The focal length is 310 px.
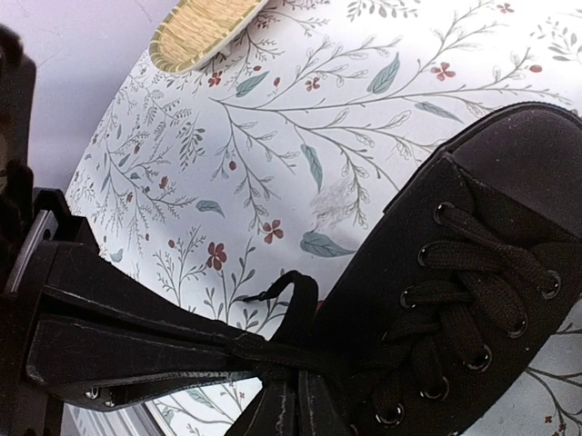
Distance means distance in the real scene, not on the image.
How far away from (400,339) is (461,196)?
0.175 ft

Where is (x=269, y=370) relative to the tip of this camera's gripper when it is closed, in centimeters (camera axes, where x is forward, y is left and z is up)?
(-0.8, 0.8, 0.6)

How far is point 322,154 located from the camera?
0.591ft

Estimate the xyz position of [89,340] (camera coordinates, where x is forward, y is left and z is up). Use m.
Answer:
(0.071, 0.058, -0.035)

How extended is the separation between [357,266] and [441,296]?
39mm

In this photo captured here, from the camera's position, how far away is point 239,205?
20.2 centimetres

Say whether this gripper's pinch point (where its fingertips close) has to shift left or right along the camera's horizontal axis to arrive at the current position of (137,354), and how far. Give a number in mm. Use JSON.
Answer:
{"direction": "left", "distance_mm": 47}

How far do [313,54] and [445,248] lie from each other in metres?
0.175

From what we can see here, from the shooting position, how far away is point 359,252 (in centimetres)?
12.2

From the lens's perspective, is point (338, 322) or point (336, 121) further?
point (336, 121)

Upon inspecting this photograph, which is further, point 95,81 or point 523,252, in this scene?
point 95,81

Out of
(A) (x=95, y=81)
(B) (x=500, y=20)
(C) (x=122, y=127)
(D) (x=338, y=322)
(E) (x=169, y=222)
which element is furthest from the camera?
(A) (x=95, y=81)

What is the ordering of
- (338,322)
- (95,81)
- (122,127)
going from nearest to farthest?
(338,322) < (122,127) < (95,81)

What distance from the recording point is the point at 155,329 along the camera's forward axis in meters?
0.086

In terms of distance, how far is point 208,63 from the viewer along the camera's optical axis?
0.274m

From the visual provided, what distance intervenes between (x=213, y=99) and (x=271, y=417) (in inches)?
9.79

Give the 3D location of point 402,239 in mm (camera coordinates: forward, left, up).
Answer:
(110, -41, -9)

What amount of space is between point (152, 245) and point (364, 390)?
0.696 ft

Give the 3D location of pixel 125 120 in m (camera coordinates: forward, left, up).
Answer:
(0.337, 0.208, 0.120)

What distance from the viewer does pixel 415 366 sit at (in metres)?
0.081

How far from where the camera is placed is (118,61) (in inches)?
16.61

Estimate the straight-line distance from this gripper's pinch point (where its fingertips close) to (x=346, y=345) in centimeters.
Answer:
2.2

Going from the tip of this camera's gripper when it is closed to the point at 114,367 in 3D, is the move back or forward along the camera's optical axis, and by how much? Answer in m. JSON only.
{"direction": "back", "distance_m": 0.023}

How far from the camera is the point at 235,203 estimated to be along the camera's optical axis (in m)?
0.205

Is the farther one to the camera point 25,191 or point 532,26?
point 532,26

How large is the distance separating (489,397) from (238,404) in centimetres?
14.3

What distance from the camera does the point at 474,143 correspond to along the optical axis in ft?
0.334
